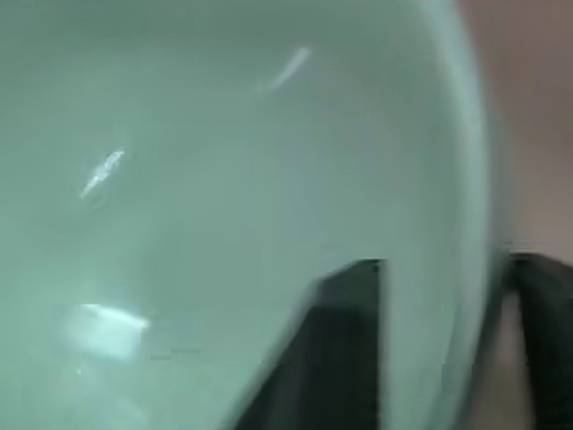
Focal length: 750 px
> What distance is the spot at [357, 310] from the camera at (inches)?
Approximately 3 in.
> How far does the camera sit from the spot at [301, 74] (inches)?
Around 6 in.
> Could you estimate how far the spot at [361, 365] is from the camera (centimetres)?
Around 7 cm.
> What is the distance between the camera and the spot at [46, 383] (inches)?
The camera is 6 in from the spot at [46, 383].
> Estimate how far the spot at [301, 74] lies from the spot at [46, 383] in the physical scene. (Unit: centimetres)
~8 cm
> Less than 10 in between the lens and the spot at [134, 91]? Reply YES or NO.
YES
